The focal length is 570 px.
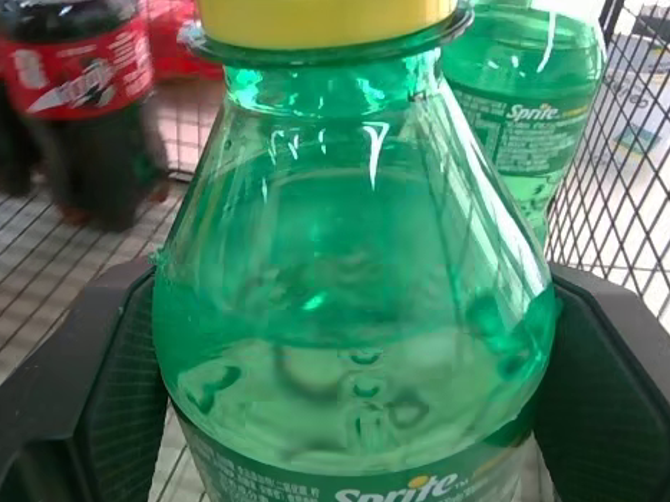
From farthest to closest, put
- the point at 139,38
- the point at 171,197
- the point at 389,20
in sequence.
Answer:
the point at 171,197 > the point at 139,38 > the point at 389,20

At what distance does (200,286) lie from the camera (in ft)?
0.23

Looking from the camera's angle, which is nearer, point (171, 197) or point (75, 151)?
point (75, 151)

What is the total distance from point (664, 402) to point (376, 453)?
1.23 inches

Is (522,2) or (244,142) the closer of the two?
(244,142)

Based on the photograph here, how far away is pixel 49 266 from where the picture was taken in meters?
0.26

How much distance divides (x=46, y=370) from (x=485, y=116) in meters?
0.16

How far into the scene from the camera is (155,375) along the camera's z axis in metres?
0.08

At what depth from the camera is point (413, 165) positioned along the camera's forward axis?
0.219ft

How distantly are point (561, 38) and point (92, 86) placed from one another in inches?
7.05

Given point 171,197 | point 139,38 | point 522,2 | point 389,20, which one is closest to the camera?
point 389,20

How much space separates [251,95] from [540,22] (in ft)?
0.47

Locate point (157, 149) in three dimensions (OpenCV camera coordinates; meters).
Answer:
(-0.091, -0.052, 0.283)

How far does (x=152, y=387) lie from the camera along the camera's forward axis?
0.08 meters

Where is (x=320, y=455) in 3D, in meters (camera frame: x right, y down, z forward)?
(-0.002, 0.024, 0.068)

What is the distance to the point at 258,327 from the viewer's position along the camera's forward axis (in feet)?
0.22

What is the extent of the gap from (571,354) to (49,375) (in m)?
0.07

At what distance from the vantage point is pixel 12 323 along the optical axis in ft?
0.77

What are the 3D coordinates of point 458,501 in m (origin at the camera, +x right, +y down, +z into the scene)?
(0.016, 0.032, 0.075)

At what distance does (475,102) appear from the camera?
0.611 ft

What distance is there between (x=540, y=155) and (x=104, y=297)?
0.16 meters

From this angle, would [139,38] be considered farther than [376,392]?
Yes

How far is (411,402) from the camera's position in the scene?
0.221ft
